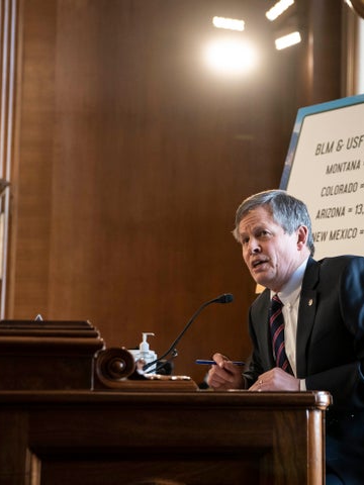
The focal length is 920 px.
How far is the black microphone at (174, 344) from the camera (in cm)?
272.0
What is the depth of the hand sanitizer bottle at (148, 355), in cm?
329.1
